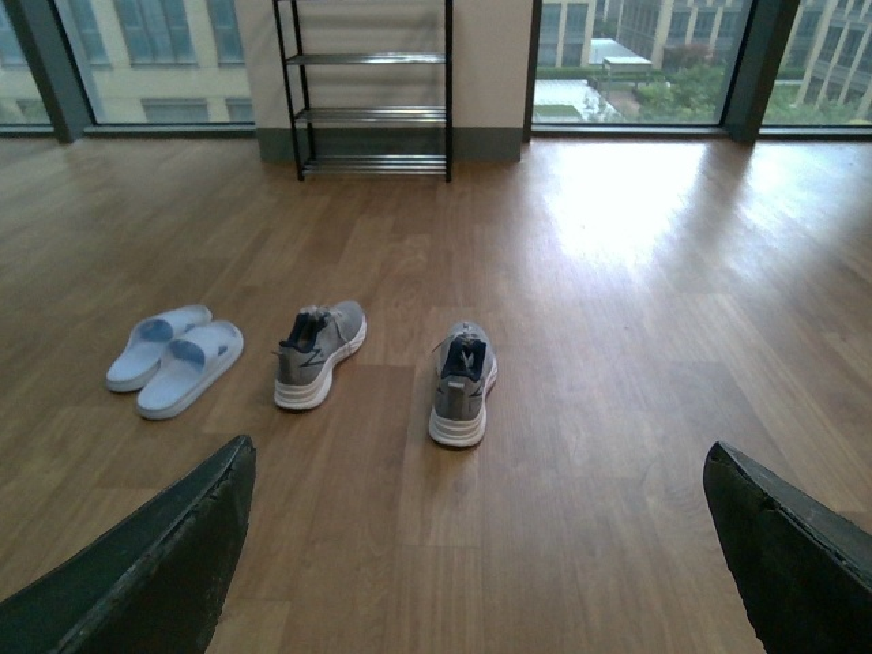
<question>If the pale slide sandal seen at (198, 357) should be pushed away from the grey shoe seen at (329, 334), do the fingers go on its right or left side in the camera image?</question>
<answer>right</answer>
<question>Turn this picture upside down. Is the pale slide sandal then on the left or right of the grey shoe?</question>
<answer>right</answer>
